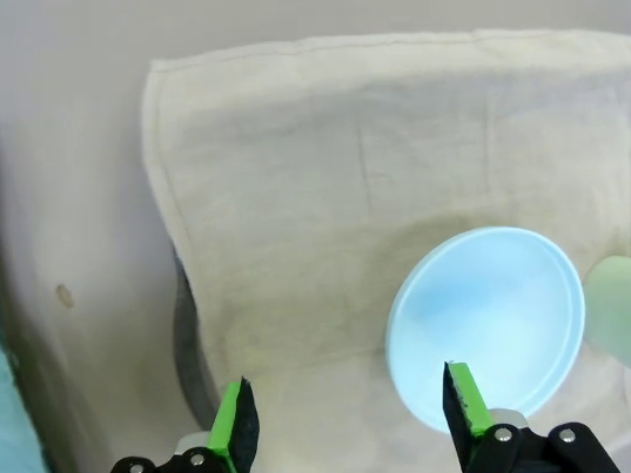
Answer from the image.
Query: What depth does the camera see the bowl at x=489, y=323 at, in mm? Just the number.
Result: 231
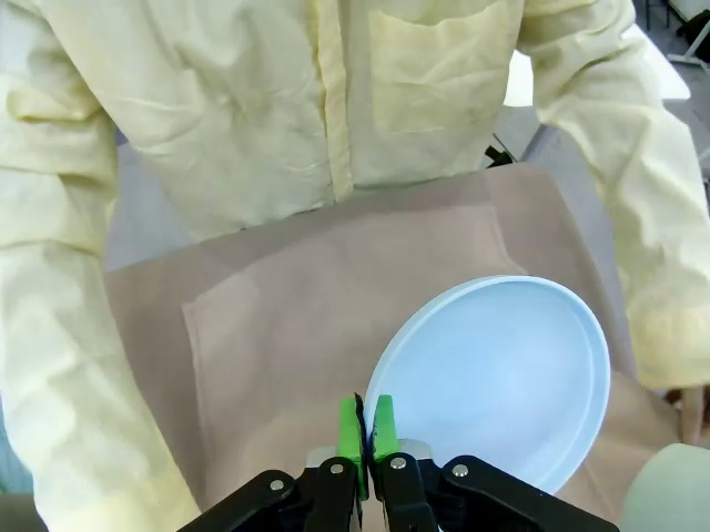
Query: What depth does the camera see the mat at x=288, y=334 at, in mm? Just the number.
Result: 401
